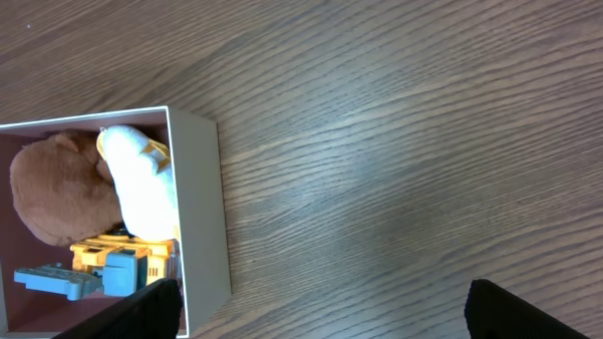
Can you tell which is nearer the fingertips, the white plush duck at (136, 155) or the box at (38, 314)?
The white plush duck.
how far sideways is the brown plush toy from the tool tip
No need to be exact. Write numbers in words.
Left by twenty-three centimetres.
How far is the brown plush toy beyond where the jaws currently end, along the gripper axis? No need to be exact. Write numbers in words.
Nineteen centimetres.
